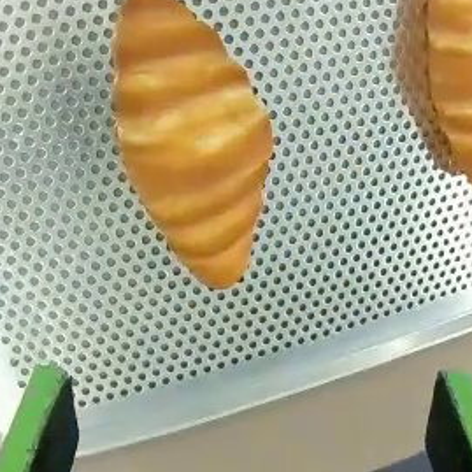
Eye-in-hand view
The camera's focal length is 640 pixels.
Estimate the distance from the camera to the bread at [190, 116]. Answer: about 26.5 cm
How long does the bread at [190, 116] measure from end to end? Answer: about 12.7 cm
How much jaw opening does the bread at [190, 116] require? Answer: about 6.6 cm
